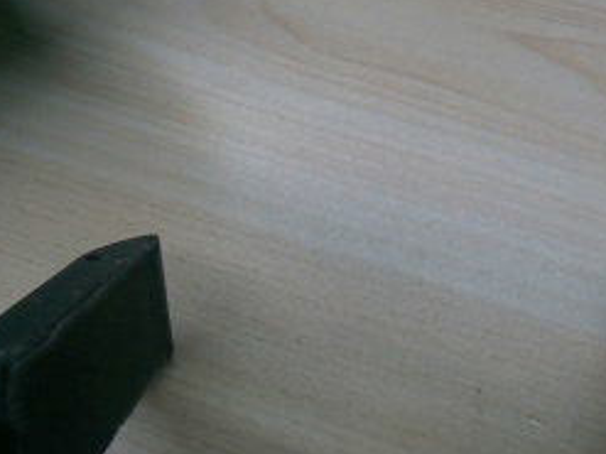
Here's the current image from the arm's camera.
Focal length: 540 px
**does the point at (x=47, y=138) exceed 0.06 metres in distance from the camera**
Yep.

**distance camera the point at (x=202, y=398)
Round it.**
About 0.10 metres.

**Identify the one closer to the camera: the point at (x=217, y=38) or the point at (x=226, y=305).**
The point at (x=226, y=305).

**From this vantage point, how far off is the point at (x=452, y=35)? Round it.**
About 0.13 metres.

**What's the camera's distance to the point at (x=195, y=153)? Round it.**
About 0.12 metres.

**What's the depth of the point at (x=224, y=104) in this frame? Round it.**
About 0.13 metres.

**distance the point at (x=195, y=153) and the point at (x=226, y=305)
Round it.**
About 0.04 metres.

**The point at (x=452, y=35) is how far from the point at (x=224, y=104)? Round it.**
About 0.06 metres.

